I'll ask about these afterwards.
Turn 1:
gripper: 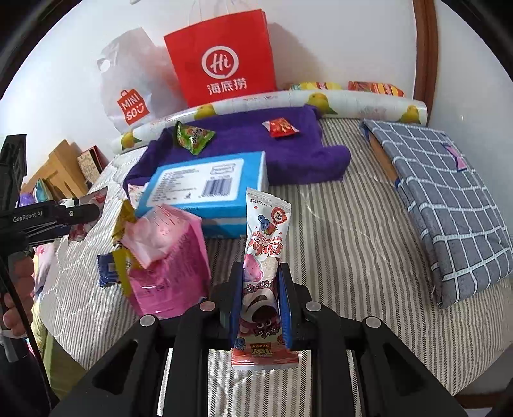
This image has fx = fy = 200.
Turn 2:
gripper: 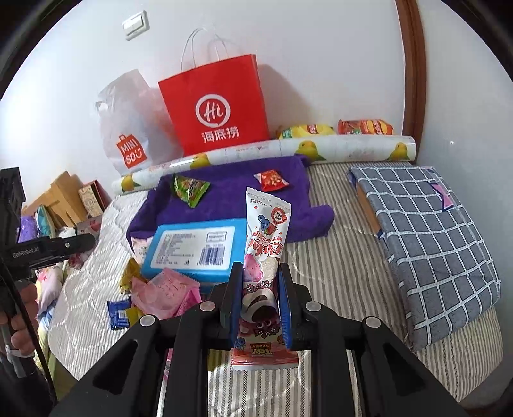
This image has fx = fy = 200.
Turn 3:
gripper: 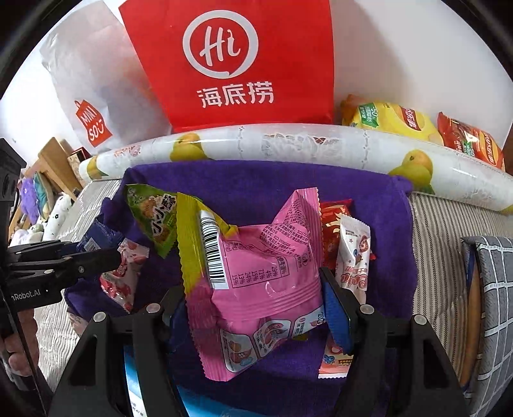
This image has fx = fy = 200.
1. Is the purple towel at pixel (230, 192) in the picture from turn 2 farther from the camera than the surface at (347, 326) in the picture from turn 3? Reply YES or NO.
YES.
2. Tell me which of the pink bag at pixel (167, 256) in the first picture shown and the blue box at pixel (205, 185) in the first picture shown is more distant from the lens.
The blue box.
